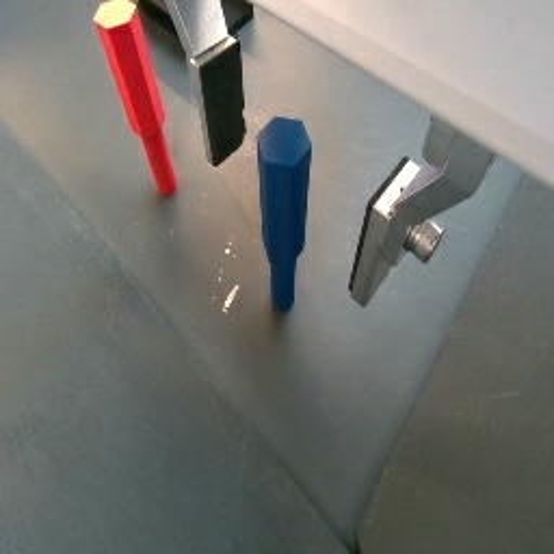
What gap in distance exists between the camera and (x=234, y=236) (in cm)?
24.1

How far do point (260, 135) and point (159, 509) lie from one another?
4.54 inches

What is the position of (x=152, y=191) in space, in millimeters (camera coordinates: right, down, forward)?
(-91, -49, 260)

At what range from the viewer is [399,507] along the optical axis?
0.15m

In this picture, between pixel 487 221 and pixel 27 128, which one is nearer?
pixel 487 221

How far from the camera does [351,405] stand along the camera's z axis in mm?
193

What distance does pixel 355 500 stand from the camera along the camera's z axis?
0.17 m

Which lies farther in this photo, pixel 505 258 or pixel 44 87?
pixel 44 87

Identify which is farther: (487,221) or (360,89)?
(360,89)

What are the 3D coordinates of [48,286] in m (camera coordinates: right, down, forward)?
(-0.117, 0.004, 0.176)

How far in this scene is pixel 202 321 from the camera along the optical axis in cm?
21.6

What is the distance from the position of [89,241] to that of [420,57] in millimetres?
219

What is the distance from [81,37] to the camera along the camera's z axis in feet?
1.13

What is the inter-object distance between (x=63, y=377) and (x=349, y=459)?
0.14 meters

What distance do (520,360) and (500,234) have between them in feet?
0.28

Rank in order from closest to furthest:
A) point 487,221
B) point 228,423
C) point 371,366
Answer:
point 228,423 < point 371,366 < point 487,221

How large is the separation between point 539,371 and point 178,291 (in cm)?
19.8

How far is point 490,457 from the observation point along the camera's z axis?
14.2 centimetres

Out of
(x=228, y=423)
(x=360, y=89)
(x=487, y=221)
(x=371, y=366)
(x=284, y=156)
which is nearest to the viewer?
(x=284, y=156)

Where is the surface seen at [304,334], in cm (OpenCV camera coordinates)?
(2.1, 2.7, 21.0)

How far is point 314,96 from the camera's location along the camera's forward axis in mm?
297

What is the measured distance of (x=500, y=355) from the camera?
167 millimetres

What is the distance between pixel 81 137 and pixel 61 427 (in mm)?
221
